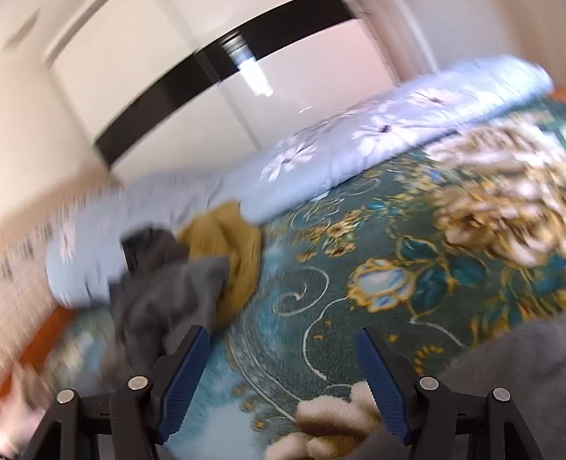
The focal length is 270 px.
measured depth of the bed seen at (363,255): 32.8 centimeters.
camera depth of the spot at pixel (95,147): 171.2 centimeters.
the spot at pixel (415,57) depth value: 249.7 centimeters.
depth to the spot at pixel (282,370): 23.9 centimeters.
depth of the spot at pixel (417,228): 31.1 centimeters.
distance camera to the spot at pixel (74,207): 120.1 centimeters.
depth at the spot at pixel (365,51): 141.6 centimeters.
